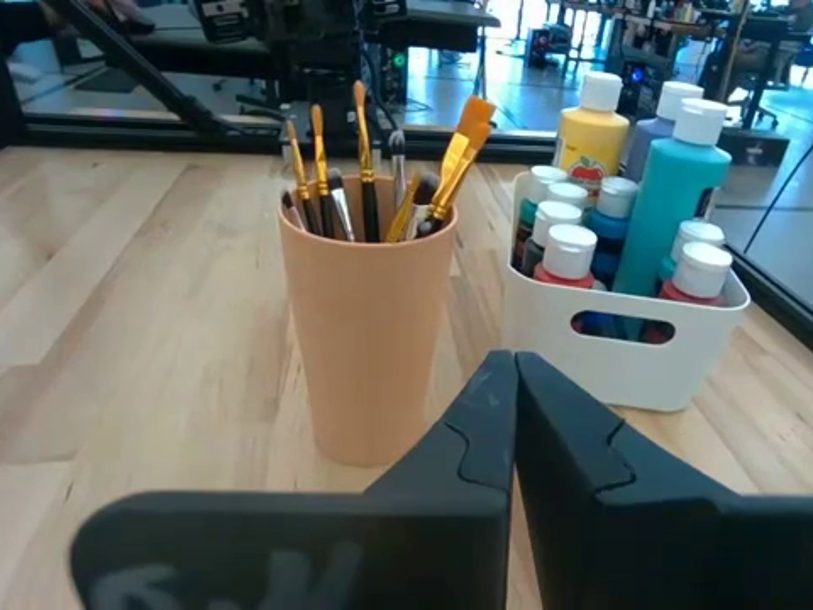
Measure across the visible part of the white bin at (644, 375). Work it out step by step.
Real span ≈ 12.6 cm
Opposite edges: (503, 321), (726, 345)
Apparent span = √((726 - 503)² + (345 - 321)²) = 224 px
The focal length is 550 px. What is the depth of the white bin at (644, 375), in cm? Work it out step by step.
Depth = focal length × real span / apparent span = 550 × 12.6 / 224 = 30.9 cm
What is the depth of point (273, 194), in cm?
57.3
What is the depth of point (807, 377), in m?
0.385
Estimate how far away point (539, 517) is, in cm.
8.3
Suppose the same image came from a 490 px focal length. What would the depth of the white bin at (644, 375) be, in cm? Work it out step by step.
Depth = focal length × real span / apparent span = 490 × 12.6 / 224 = 27.6 cm
